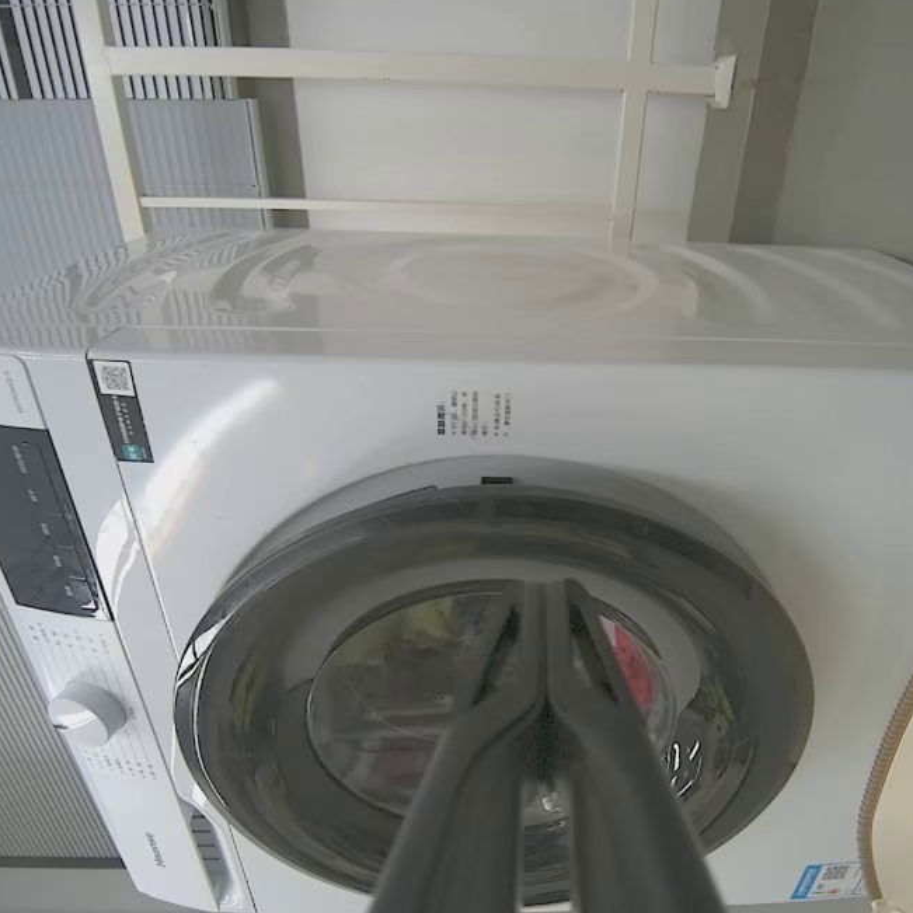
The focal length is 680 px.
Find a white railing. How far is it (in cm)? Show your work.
Position in the image: (633, 76)
Opposite edges: (96, 111), (645, 111)
Size in the image = 645 − 96 = 549 px
Physical size ≈ 69.7 cm
Distance = focal length × physical size ÷ size in the image = 680 × 69.7 ÷ 549 = 86.3 cm
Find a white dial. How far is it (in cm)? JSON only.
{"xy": [84, 710], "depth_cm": 52.8}
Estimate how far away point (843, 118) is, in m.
0.75
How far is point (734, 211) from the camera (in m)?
0.90
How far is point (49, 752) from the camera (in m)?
1.46
